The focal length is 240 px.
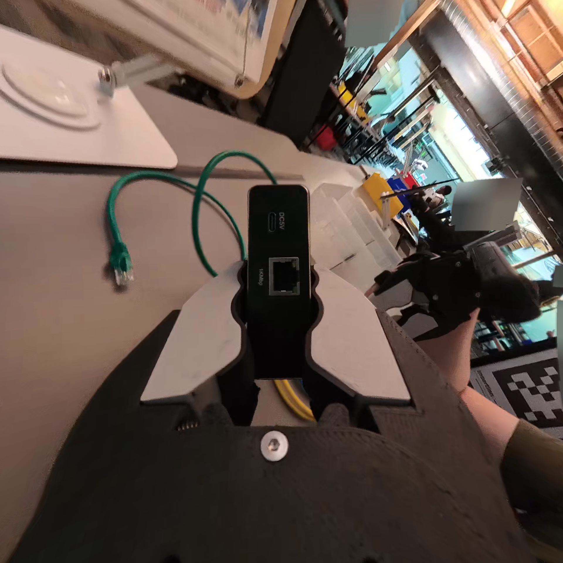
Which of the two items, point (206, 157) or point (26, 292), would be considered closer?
point (26, 292)

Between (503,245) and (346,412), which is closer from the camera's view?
(346,412)

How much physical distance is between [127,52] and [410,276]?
242.3 centimetres

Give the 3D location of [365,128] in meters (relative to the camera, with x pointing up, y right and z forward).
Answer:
(2.895, 1.596, 4.472)

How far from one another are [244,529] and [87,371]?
17.8 centimetres

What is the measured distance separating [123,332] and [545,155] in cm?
669.5

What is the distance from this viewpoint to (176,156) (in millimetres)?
335

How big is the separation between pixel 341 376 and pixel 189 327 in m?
0.054

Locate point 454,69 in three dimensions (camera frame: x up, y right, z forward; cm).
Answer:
(414.7, 339.4, 463.0)

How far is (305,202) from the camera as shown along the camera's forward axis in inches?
4.02

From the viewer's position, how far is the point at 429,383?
0.216ft

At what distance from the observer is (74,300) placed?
0.177 metres

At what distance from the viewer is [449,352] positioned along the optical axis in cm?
36.7

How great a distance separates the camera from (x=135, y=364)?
7.2 cm

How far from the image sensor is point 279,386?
264 mm

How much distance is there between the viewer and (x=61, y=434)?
141mm

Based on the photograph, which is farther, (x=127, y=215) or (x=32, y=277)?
(x=127, y=215)
